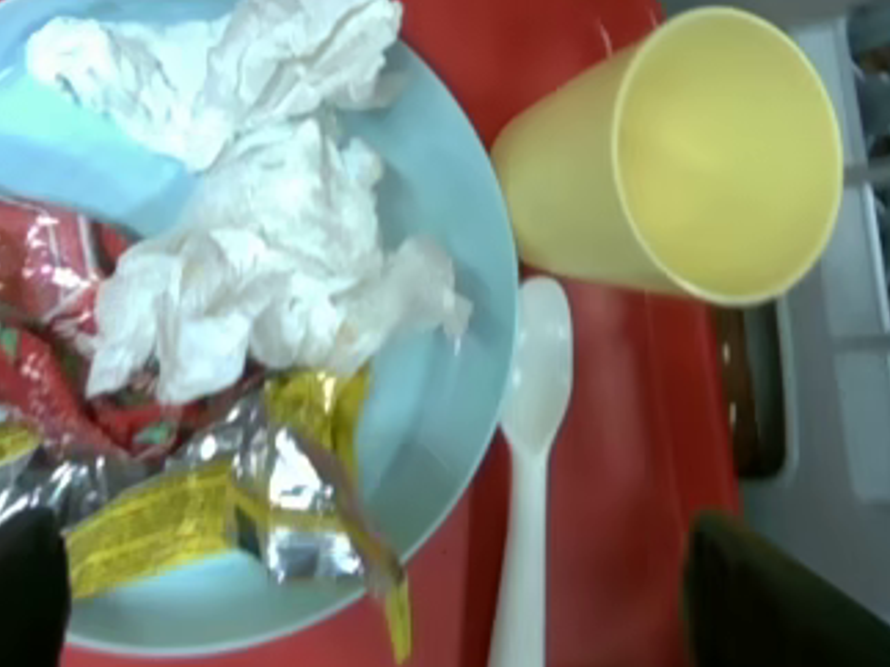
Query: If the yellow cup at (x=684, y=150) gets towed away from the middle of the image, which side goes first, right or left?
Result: right
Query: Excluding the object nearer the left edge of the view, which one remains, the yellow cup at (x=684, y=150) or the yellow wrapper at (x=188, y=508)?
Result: the yellow cup
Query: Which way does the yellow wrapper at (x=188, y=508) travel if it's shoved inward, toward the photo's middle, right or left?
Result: right
